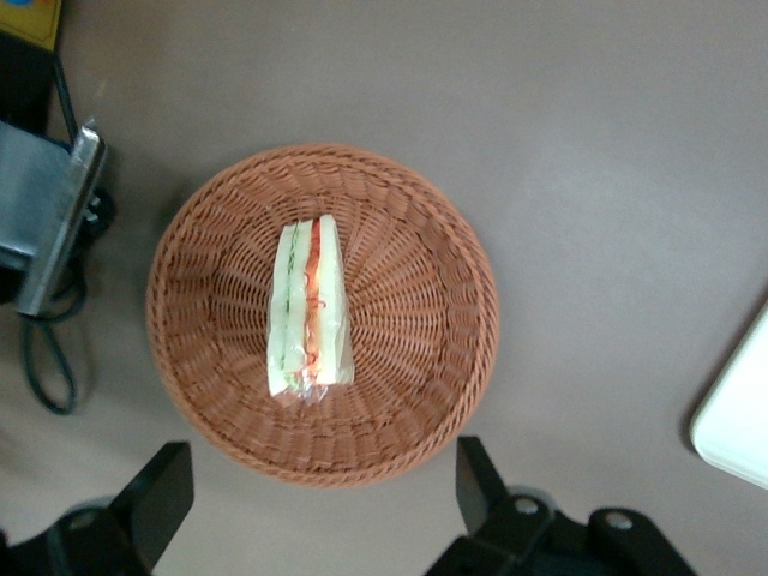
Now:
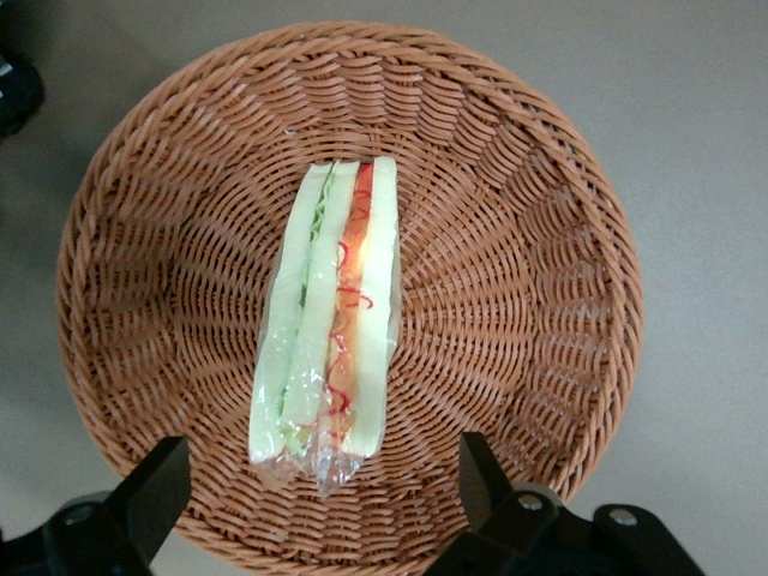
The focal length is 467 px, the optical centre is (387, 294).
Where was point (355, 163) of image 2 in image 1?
[310, 221]
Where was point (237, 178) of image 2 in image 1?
[241, 240]
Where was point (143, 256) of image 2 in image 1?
[193, 297]
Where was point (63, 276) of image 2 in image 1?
[151, 318]
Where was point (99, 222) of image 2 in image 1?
[166, 283]
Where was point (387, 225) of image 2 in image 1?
[330, 258]
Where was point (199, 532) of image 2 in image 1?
[254, 461]
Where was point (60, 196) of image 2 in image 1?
[134, 268]
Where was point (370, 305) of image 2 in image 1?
[324, 305]
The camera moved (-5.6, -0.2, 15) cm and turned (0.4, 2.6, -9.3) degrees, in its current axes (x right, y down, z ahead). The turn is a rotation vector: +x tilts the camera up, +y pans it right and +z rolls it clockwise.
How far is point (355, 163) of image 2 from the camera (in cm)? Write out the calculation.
Same point in image 1: (310, 221)
Lens distortion: small
Without the rotation = (310, 221) rotated by (-0.4, -2.6, 9.3) degrees = (301, 210)
Shift in x = 301 − 355 = -54 px
Pixels from centre = 301 − 387 = -86 px
Depth = (focal length × move right − pixels from centre × move ahead) / shift = (467 × (-5.6) − (-86) × 15) / (-54) = (-2615.2 − (-1290)) / (-54) = -1325.2 / (-54) = 24.5 cm
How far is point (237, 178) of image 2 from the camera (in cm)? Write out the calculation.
Same point in image 1: (241, 240)
Lens distortion: small
Without the rotation = (241, 240) rotated by (-0.4, -2.6, 9.3) degrees = (228, 218)
Shift in y = 218 − 178 = 40 px
Pixels from centre = 218 − 294 = -76 px
Depth = (focal length × move down − pixels from centre × move ahead) / shift = (467 × (-0.2) − (-76) × 15) / 40 = (-93.4 − (-1140)) / 40 = 1046.6 / 40 = 26.2 cm
